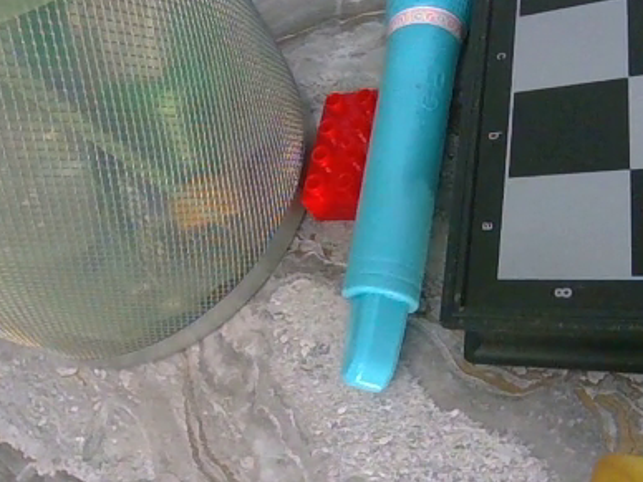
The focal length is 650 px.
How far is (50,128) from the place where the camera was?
0.199m

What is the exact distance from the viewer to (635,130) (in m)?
0.235

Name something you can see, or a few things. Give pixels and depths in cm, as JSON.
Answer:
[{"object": "red block", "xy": [338, 153], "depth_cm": 31.3}, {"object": "teal tube", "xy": [406, 130], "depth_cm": 28.6}]

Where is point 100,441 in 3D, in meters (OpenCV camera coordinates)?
(-0.112, 0.101, 0.317)

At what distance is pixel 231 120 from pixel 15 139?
0.308ft

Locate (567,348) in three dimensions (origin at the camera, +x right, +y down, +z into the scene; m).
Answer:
(0.086, 0.038, 0.237)

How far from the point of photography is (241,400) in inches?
11.65

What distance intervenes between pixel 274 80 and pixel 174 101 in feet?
0.254

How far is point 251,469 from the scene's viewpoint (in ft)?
0.912

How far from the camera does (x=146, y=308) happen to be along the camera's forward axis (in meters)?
0.280

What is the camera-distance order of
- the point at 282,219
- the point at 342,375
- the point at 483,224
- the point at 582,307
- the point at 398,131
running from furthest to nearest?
the point at 282,219 → the point at 398,131 → the point at 342,375 → the point at 483,224 → the point at 582,307

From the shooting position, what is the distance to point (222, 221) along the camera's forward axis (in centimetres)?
27.7

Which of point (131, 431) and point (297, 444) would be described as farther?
point (131, 431)

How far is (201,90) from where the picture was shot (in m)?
0.248

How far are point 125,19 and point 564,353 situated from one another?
7.48 inches

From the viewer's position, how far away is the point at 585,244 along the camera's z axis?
223 mm

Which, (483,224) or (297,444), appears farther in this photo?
(297,444)

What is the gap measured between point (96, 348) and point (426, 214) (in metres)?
0.166
